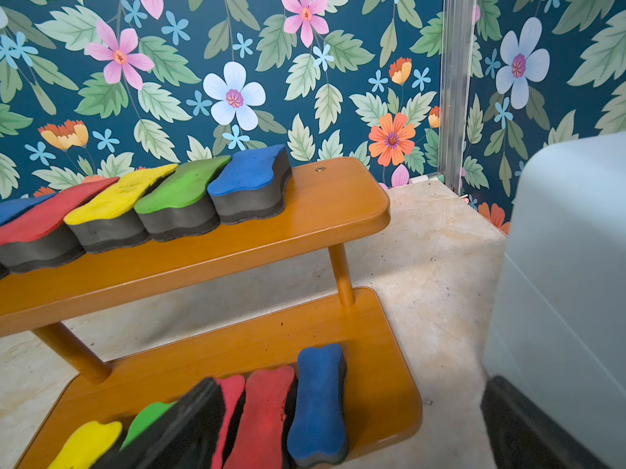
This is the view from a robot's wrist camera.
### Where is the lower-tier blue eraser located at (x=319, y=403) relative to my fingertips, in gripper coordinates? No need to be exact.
left by 2 centimetres; down by 9 centimetres; forward by 5 centimetres

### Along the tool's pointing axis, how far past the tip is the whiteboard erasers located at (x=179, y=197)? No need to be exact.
8 centimetres

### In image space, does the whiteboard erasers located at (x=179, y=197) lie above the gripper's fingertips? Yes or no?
yes

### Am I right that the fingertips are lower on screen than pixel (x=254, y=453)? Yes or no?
no

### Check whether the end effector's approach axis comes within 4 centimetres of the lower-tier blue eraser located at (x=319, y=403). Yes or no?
no

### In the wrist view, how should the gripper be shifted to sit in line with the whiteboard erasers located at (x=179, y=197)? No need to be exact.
left by 9 centimetres; up by 4 centimetres

